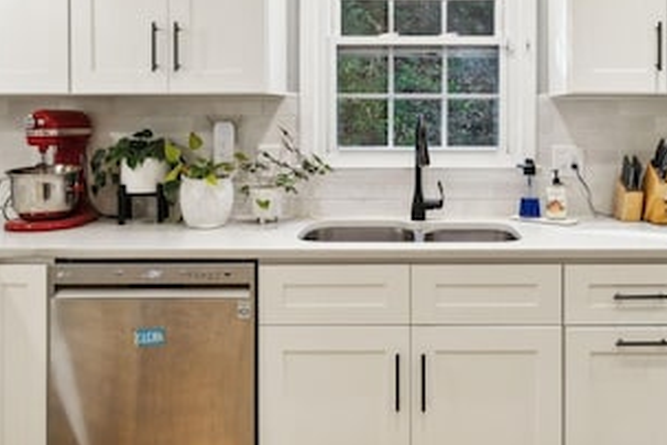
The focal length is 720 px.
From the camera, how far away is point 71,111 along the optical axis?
2809 mm

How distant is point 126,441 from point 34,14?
57.9 inches

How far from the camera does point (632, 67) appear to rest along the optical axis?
2445 mm

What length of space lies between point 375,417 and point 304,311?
15.3 inches

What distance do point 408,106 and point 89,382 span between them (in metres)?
1.56

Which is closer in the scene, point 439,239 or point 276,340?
point 276,340

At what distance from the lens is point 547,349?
223 centimetres

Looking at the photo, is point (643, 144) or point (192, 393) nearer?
point (192, 393)

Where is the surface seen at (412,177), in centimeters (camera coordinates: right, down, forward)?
(32, -19, 290)

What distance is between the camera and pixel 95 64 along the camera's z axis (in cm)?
259

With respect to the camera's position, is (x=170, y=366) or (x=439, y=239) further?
(x=439, y=239)

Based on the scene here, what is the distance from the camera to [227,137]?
287cm

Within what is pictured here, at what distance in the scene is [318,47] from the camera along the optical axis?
2919 mm

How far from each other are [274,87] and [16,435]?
137 centimetres

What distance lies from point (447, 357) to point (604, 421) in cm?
52

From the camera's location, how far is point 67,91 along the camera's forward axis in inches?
103

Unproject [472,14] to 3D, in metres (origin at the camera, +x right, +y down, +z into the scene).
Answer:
(0.58, -0.87, 2.92)

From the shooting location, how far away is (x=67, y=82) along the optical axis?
2.61 meters

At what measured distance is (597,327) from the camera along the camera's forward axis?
7.24 feet

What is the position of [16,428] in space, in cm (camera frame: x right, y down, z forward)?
(-95, 61, 241)

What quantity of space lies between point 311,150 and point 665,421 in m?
1.59
